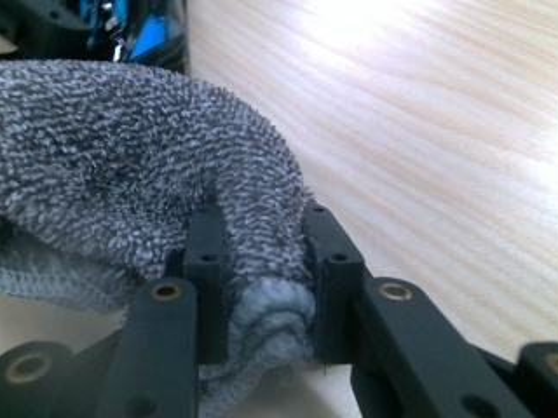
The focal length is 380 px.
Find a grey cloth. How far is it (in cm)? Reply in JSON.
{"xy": [84, 148], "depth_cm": 8.1}
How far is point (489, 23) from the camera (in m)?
0.180
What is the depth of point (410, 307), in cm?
6.4
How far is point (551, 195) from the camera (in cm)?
13.2
